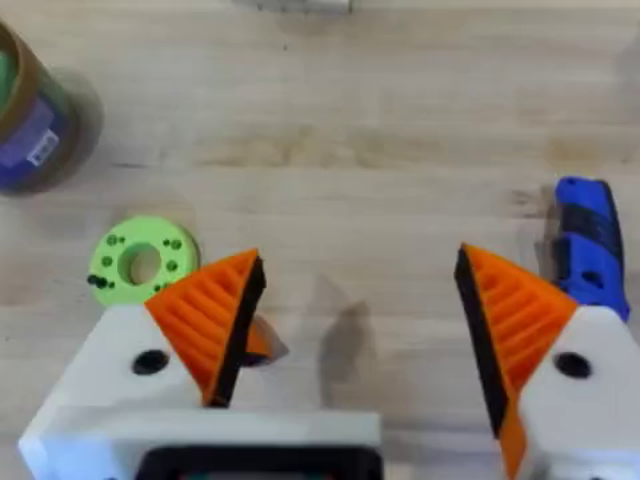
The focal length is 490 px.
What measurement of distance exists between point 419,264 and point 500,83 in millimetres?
197

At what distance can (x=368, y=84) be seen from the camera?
0.471 metres

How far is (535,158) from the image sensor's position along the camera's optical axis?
1.420 feet

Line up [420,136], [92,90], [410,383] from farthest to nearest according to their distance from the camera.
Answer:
[92,90] > [420,136] > [410,383]

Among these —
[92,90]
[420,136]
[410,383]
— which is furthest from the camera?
[92,90]

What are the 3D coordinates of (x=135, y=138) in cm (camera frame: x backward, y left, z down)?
(-48.0, 17.7, -9.9)

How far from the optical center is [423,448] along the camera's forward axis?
1.247ft

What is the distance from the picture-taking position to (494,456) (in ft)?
1.220

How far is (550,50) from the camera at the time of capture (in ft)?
1.511

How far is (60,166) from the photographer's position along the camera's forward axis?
474 millimetres

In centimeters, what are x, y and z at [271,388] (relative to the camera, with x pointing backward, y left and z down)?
(-40.4, 3.9, 12.2)

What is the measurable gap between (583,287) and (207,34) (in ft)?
1.403

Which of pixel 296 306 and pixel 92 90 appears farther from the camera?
pixel 92 90

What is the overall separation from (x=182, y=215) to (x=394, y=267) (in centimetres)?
19.8

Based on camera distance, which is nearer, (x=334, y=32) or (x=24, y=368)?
(x=24, y=368)

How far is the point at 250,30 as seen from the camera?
0.502 m

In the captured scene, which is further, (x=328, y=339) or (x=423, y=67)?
(x=423, y=67)

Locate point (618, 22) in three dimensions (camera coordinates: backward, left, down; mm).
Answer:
(-462, -294, -215)

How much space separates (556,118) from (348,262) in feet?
0.776

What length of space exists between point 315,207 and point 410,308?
123mm

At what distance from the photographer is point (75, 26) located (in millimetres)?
525

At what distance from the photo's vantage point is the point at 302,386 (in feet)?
1.318

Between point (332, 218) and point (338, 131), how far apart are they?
8.6cm
